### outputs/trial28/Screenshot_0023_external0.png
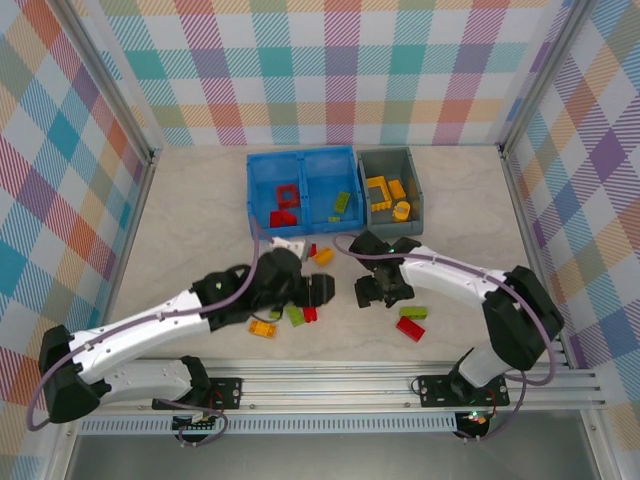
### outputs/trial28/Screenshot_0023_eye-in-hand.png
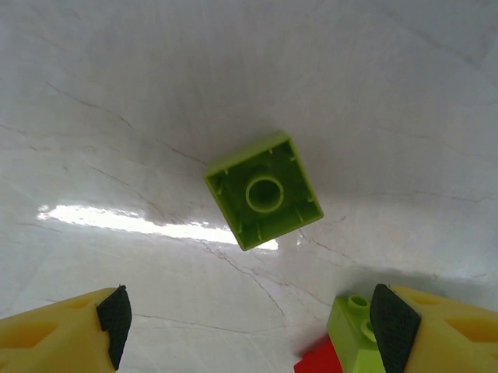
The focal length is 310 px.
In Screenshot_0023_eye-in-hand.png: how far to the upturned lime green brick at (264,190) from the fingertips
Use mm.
39
